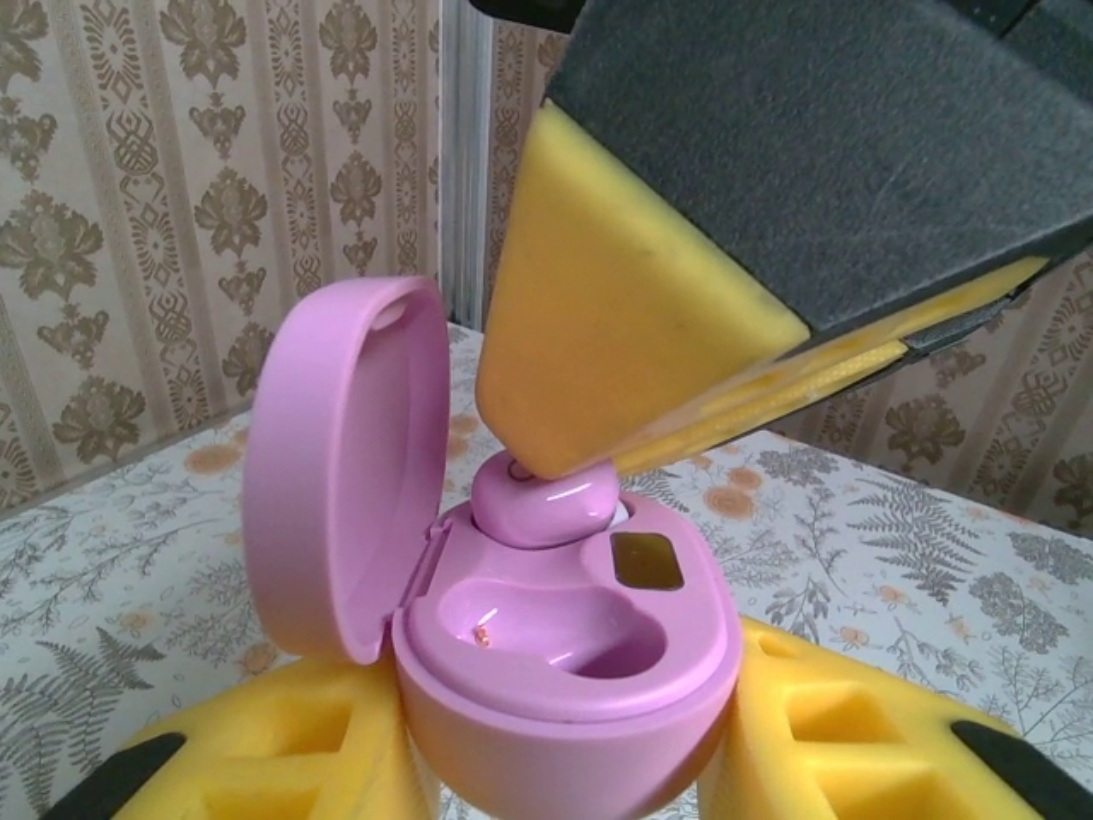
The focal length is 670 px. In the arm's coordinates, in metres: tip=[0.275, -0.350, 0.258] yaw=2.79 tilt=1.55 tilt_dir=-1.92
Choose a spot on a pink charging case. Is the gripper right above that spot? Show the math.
Pink charging case: pixel (572, 692)
Spot straight below the gripper: (565, 654)
Offset right in the image ≈ -0.001 m
Offset up in the image ≈ -0.025 m
Image right, in the arm's axes = (cos(yaw), sin(yaw)) = (cos(2.79), sin(2.79)) = (-0.939, 0.344)
Image up, in the arm's axes = (-sin(yaw), cos(yaw)) = (-0.344, -0.939)
Move = offset right × image right + offset up × image up = -0.001 × (-0.939, 0.344) + (-0.025) × (-0.344, -0.939) = (0.010, 0.023) m
New position = tip + move = (0.275, -0.350) + (0.010, 0.023) = (0.285, -0.327) m
Distance to move = √(0.010² + 0.023²) = 0.025 m
Lined up (within 0.02 m)? 0.025 ≥ 0.02, so no
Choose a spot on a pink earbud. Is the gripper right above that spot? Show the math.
Pink earbud: pixel (543, 504)
Spot straight below the gripper: (565, 654)
Offset right in the image ≈ -0.004 m
Offset up in the image ≈ 0.006 m
Image right, in the arm's axes = (cos(yaw), sin(yaw)) = (cos(2.79), sin(2.79)) = (-0.939, 0.344)
Image up, in the arm's axes = (-sin(yaw), cos(yaw)) = (-0.344, -0.939)
Move = offset right × image right + offset up × image up = -0.004 × (-0.939, 0.344) + 0.006 × (-0.344, -0.939) = (0.002, -0.007) m
New position = tip + move = (0.275, -0.350) + (0.002, -0.007) = (0.277, -0.357) m
Distance to move = √(0.002² + (-0.007)²) = 0.007 m
Lined up (within 0.02 m)? 0.007 < 0.02, so yes
